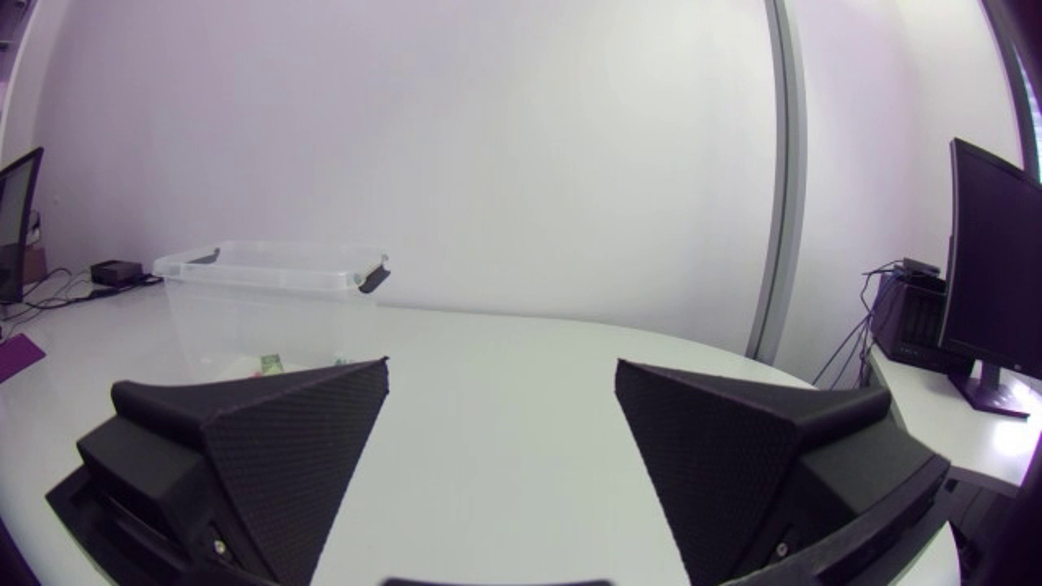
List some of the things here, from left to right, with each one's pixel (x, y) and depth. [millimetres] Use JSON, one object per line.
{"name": "clear plastic storage box", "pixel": [240, 308], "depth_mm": 313}
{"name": "green packet", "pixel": [271, 365], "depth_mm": 338}

